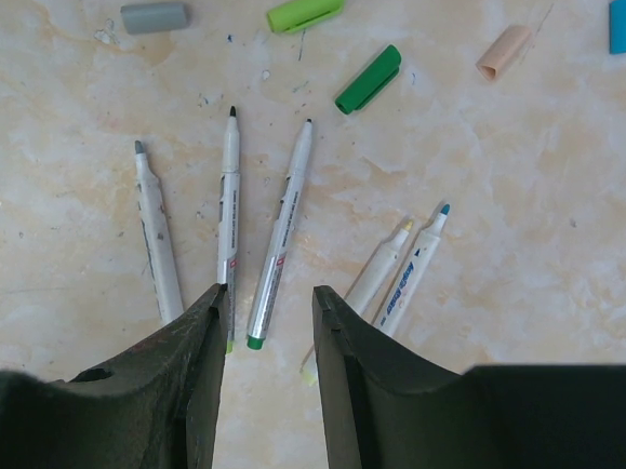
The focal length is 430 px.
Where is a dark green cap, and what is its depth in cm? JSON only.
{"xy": [383, 68], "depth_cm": 22.5}
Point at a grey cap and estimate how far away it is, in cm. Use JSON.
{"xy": [149, 17], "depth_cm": 20.5}
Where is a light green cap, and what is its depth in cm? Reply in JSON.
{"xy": [318, 5], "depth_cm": 21.5}
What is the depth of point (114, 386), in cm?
6.2
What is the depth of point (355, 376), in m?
0.073
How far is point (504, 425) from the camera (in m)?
0.032
